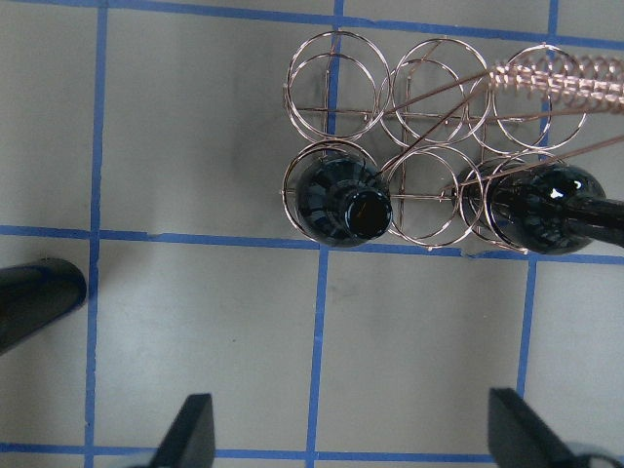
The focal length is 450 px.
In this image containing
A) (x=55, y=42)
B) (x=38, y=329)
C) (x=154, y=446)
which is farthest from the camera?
(x=154, y=446)

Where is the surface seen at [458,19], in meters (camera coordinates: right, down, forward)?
(0.151, -0.228, 0.483)

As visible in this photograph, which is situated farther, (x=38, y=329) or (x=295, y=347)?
(x=295, y=347)

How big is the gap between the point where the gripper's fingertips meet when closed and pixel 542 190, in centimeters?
25.4

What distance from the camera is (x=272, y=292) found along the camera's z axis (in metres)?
0.492

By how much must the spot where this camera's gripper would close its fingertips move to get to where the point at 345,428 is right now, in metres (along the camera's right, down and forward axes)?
(0.021, 0.163, 0.349)

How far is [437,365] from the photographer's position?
50.9 cm

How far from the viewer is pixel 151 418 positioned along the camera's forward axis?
494 millimetres

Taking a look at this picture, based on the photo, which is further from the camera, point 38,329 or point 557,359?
point 557,359

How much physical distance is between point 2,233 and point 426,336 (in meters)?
0.469

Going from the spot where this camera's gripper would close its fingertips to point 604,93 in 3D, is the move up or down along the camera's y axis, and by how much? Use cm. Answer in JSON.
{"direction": "up", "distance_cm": 11.6}

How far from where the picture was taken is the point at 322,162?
337mm

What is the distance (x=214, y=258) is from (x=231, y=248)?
2.2 centimetres

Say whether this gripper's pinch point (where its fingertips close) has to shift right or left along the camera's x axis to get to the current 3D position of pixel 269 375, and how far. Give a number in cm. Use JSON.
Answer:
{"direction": "left", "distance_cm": 6.4}

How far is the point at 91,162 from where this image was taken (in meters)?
0.470

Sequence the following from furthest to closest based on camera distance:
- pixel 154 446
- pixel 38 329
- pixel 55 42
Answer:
pixel 154 446 → pixel 55 42 → pixel 38 329

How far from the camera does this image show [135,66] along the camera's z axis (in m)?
0.465

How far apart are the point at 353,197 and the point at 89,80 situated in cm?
36.8

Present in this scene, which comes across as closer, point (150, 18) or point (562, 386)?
point (150, 18)

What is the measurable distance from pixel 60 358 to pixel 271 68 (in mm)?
383

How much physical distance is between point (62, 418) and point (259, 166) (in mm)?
349

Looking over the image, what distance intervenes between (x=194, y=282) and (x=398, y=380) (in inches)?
9.91

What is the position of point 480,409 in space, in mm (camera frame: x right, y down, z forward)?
(186, 204, 516)

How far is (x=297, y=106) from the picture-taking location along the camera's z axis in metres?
0.479

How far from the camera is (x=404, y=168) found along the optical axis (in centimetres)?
48.5

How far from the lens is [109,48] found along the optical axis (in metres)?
0.462

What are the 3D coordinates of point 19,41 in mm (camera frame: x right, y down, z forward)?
(-304, -194, 456)
